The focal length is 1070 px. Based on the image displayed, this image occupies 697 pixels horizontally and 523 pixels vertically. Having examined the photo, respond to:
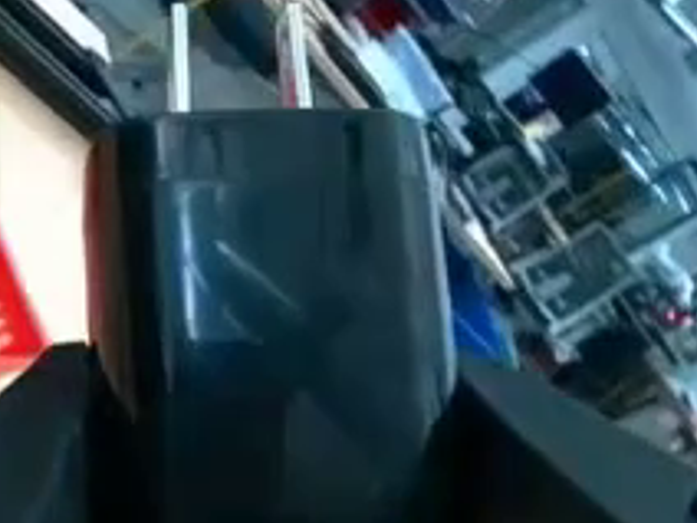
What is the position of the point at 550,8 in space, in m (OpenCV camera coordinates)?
(0.867, -1.121, 4.870)

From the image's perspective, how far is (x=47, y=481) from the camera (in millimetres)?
72

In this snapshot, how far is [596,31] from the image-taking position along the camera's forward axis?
193.35 inches

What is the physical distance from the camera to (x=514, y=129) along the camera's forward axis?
16.181ft

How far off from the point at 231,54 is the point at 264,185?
3.09 metres

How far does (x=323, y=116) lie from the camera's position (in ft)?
0.31

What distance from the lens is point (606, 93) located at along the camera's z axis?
4.93 meters

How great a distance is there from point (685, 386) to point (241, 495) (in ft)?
17.41

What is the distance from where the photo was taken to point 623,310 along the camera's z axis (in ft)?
16.84

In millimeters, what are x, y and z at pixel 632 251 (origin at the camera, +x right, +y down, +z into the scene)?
(1238, -53, 5059)

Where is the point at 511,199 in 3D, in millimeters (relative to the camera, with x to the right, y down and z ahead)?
(709, -289, 5014)

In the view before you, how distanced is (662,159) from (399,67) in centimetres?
232.0

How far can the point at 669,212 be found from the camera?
16.465 feet

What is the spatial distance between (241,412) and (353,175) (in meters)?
0.02

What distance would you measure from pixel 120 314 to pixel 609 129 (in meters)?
5.03

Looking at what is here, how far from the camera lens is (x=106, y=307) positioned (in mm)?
93

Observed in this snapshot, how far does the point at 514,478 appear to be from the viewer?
0.09 meters

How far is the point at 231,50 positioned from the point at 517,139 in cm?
215.9
